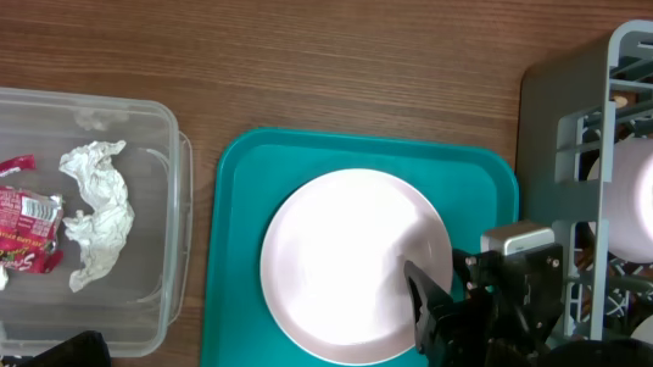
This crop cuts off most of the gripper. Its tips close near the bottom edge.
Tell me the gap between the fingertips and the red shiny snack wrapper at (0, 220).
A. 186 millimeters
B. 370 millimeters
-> B.
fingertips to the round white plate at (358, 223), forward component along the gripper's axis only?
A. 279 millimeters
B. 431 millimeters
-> A.
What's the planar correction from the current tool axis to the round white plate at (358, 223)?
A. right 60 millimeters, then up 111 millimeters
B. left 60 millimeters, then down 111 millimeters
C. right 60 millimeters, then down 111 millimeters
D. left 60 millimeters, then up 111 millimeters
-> C.
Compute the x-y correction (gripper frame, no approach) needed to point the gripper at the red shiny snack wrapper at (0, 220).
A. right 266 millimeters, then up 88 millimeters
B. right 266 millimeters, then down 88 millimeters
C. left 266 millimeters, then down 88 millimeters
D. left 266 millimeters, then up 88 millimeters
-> C.
